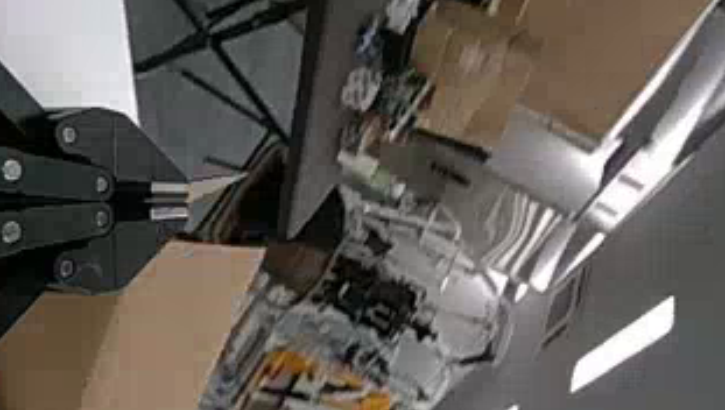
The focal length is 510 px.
Q: Could you estimate how far the point at (243,324) is from the camera? Roughly is fine.
A: It's about 14 feet away.
Q: Check whether the distance from the camera to the point at (327,201) is below 4 feet. Reply YES or NO.
A: NO
Q: Which one is deeper in the image, the point at (656,157) or the point at (271,324)?
A: Farther: the point at (271,324)
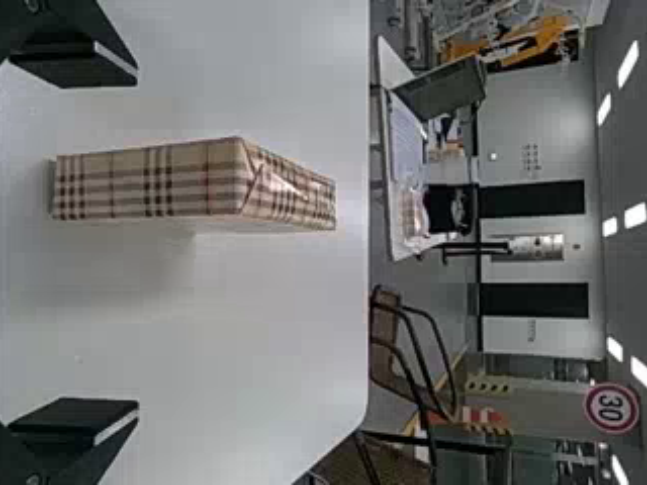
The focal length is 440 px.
Q: Could you estimate how far the point at (399,241) is from the camera? Roughly is fine.
A: It's about 4 feet away.
Q: Check whether the distance from the camera to the plaid box at pixel (156,182) is below 1 foot. Reply YES or NO.
A: YES
Q: Which one is deeper in the image, the point at (195,330) or the point at (247,91)?
A: Farther: the point at (247,91)
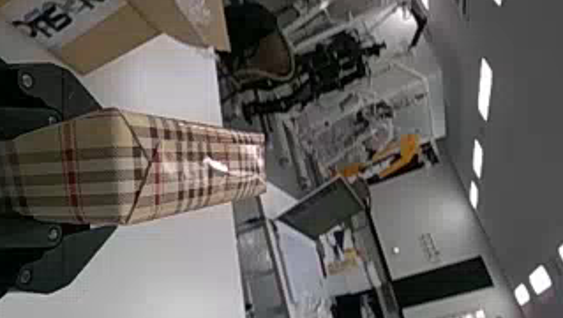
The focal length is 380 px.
Q: Could you estimate how far the point at (325,168) is from the camera? Roughly is fine.
A: It's about 20 feet away.
Q: Check whether the distance from the camera to the point at (281,177) is below 8.8 feet. Reply YES or NO.
A: NO
Q: Which one is deeper in the image, the point at (555,280) or the point at (533,149)?
A: Farther: the point at (555,280)
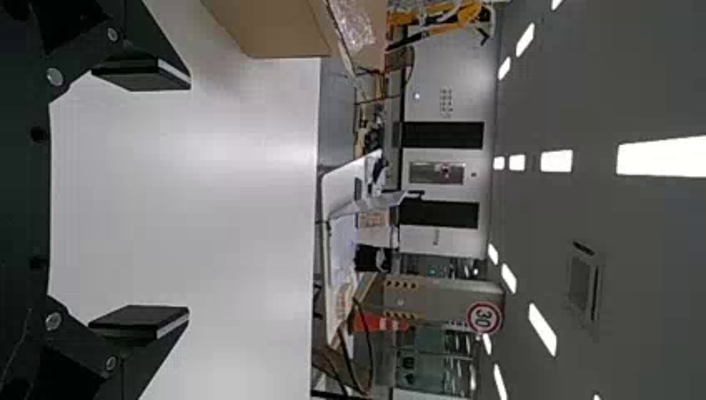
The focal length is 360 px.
Q: Could you estimate how far the point at (94,192) is from the camera? Roughly is fine.
A: It's about 1 foot away.
Q: Check whether the distance from the camera to the carton at pixel (275,25) is below 3 feet. Reply YES or NO.
A: YES
Q: Which one is deeper in the image, the point at (462,127) or the point at (152,214)?
A: Farther: the point at (462,127)
